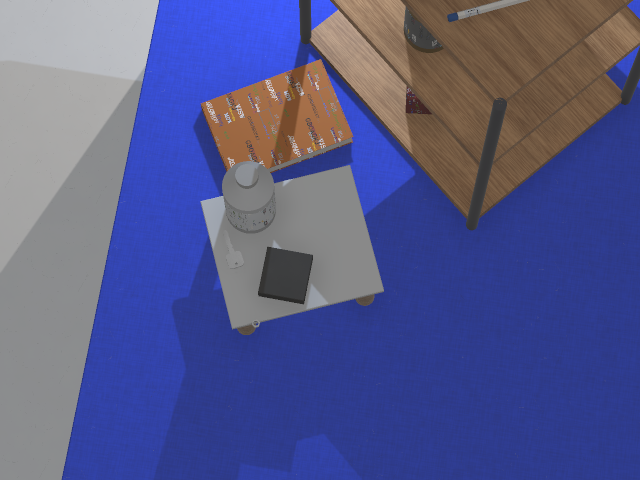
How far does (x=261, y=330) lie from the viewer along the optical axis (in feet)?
9.553

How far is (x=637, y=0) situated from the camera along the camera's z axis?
3.043 meters

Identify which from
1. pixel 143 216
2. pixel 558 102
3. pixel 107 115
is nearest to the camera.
pixel 558 102

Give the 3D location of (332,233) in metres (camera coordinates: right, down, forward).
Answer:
(0.017, -0.009, 2.864)

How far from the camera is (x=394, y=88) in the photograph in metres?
2.991

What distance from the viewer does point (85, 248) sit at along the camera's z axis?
12.842ft

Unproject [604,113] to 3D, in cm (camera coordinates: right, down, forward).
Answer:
(40.6, -18.1, 297.9)

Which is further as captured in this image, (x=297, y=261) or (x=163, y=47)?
(x=163, y=47)

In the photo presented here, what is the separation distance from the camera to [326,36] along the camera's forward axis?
3013 millimetres

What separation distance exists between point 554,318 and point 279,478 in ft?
1.457

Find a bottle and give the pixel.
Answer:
[249, 197]

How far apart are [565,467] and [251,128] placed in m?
0.648

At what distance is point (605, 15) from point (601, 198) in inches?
20.45

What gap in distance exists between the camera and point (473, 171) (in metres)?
2.957

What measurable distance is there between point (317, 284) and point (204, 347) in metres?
0.191

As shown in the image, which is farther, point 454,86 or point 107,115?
point 107,115

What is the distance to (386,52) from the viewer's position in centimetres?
274.2

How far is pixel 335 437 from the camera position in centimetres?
287.0
